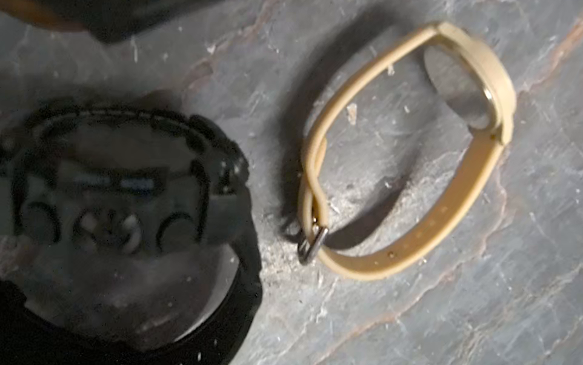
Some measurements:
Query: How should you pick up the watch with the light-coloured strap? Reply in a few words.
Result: Gently by the strap, avoiding the glass.
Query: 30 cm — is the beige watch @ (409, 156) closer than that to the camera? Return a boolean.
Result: True
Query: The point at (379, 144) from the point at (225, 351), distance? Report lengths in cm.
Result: 8.0 cm.
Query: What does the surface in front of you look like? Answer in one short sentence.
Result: It is a grey, marble-like surface with pale and brownish veins.
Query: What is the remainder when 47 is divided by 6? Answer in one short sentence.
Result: The remainder is 5.
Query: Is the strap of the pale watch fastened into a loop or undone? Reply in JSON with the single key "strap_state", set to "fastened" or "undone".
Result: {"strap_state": "fastened"}
